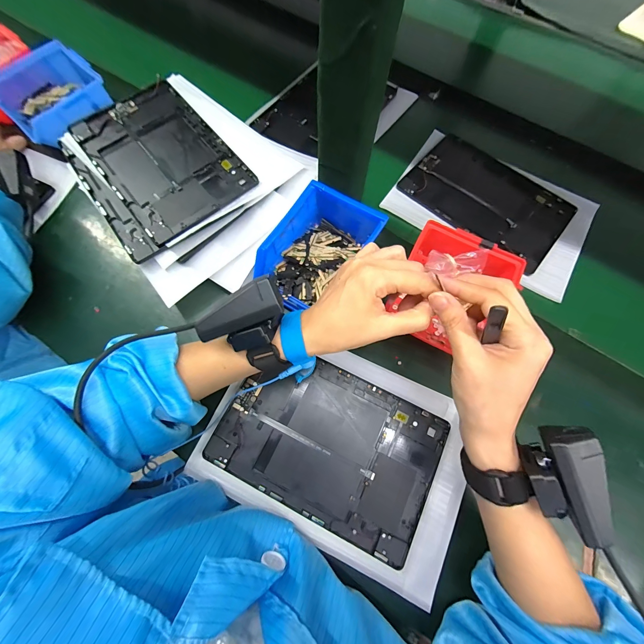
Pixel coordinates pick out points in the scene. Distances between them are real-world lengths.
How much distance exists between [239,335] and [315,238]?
20.0 centimetres

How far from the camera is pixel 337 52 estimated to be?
0.216m

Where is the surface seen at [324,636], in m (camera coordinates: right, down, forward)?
(0.002, 0.219, 0.198)

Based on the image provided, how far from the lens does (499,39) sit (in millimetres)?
662

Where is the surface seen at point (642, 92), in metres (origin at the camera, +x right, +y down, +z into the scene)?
(0.689, -0.493, 0.609)

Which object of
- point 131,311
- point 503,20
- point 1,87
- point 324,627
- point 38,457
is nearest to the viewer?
point 38,457

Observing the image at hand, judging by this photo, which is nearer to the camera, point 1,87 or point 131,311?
point 131,311

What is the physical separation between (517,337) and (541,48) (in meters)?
0.856

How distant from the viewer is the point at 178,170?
379 millimetres

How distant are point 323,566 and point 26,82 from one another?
2.511 feet

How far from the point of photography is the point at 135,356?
0.243 metres

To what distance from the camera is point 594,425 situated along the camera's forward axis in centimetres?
35.0

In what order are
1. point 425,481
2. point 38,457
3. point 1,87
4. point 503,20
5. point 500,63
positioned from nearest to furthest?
point 38,457 → point 425,481 → point 1,87 → point 503,20 → point 500,63

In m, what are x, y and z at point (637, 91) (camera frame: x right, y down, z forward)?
(0.680, -0.496, 0.613)

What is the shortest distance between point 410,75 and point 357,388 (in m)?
0.551

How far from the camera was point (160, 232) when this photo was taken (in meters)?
0.355

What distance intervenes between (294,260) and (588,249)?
1.629 ft

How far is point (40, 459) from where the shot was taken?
18.0cm

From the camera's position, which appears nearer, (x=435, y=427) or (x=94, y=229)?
(x=435, y=427)

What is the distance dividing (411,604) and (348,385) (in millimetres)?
218

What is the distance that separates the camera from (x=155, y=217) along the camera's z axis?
361 millimetres

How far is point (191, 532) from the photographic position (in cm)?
19.9

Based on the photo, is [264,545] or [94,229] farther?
[94,229]
